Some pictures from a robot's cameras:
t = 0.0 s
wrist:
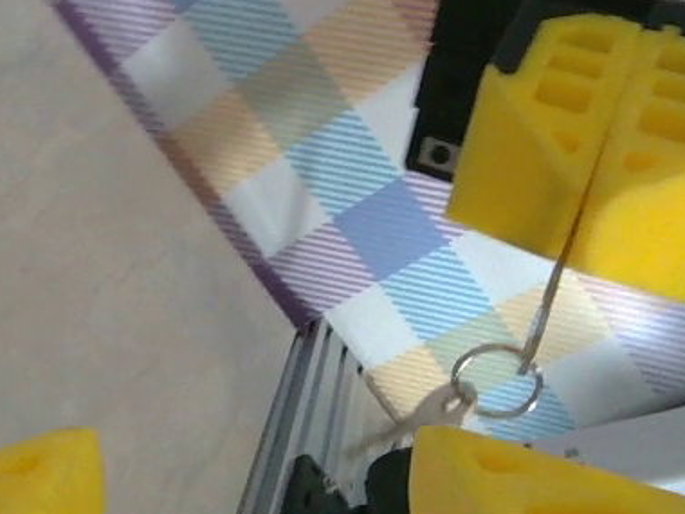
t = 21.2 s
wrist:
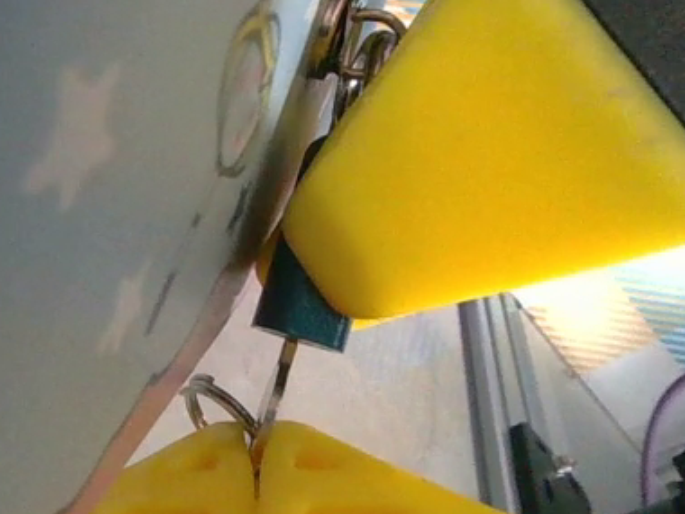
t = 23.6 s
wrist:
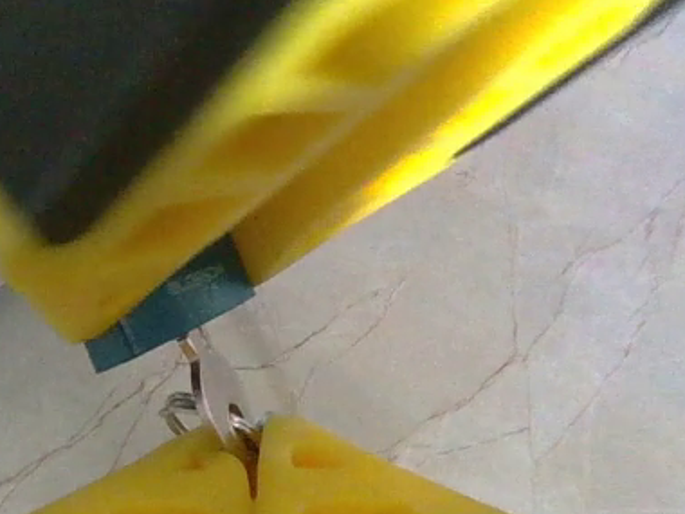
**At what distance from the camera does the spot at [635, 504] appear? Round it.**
13 centimetres

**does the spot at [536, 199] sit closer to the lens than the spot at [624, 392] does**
No

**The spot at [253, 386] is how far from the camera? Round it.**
12 centimetres

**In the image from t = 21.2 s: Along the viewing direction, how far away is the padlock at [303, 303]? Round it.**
8 centimetres

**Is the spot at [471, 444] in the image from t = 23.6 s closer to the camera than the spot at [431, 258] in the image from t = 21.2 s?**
No

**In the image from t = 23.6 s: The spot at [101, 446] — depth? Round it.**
11 centimetres

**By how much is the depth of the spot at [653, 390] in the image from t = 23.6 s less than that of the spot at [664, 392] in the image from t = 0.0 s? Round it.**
67 centimetres

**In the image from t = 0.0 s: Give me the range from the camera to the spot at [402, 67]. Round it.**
69 centimetres

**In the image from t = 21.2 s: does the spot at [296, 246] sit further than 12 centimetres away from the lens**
No

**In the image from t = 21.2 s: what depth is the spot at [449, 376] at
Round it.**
41 centimetres

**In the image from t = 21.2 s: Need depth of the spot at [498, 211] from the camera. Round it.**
7 centimetres

